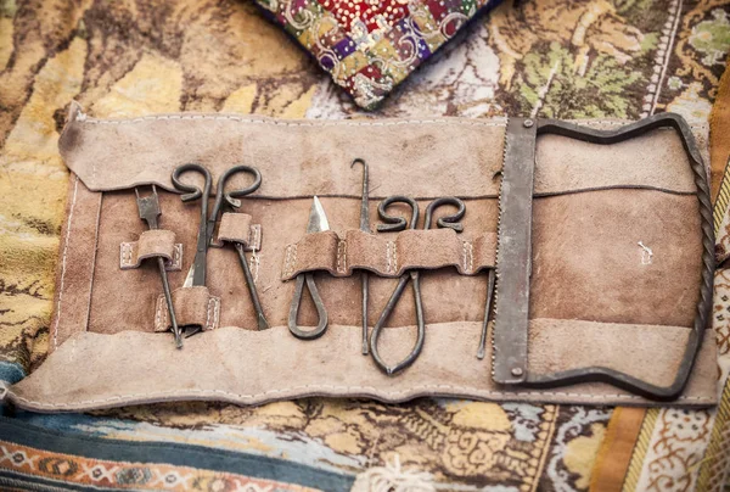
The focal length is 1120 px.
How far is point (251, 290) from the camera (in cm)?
86.4
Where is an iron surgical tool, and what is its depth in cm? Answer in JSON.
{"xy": [365, 230], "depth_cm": 87.1}
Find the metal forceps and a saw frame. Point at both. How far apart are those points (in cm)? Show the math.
Metal forceps: pixel (410, 274), depth: about 85.2 cm
Saw frame: pixel (521, 257), depth: about 84.3 cm
Gap across the image: about 8.4 cm
Depth gap = 85.2 - 84.3 = 0.9 cm
Total distance = sqrt(gap across the image^2 + depth gap^2) = sqrt(8.4^2 + 0.9^2) = 8.4 cm
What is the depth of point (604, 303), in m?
0.826
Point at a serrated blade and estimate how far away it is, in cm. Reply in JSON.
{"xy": [514, 252], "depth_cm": 84.6}
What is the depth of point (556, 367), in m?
0.805
